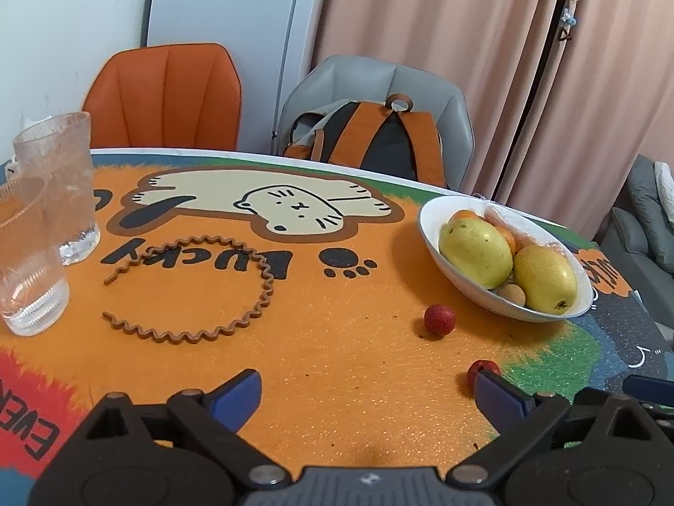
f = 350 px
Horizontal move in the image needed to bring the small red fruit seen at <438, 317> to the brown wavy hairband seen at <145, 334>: left.
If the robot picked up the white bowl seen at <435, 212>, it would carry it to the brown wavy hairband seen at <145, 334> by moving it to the left in the frame.
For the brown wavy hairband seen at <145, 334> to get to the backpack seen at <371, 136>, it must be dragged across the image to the right.
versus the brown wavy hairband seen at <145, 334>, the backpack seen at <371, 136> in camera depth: farther
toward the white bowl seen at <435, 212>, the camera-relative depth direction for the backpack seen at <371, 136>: closer
